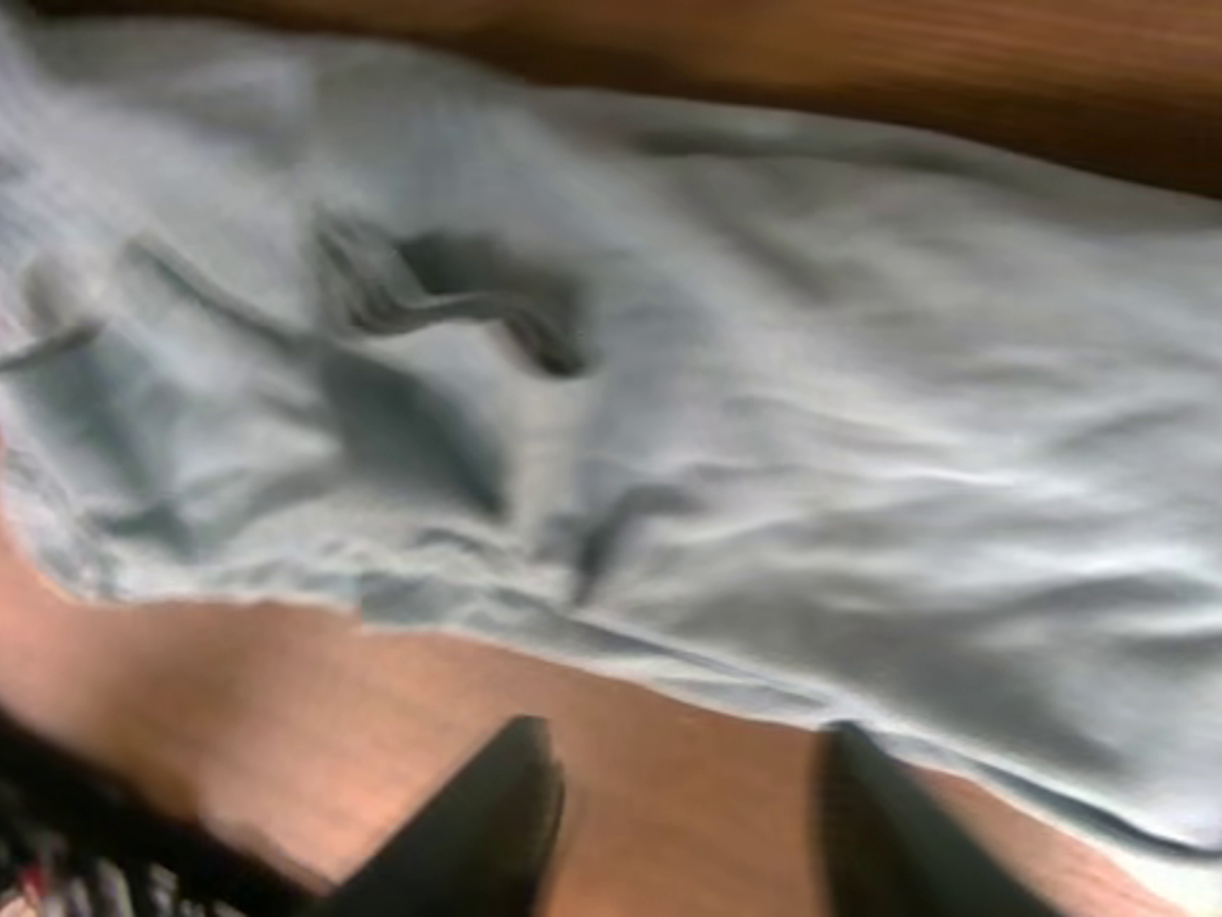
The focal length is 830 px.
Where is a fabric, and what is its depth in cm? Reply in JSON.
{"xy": [826, 419], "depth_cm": 17.5}
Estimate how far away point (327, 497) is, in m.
0.24
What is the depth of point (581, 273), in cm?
18.9
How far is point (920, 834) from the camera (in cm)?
6.5
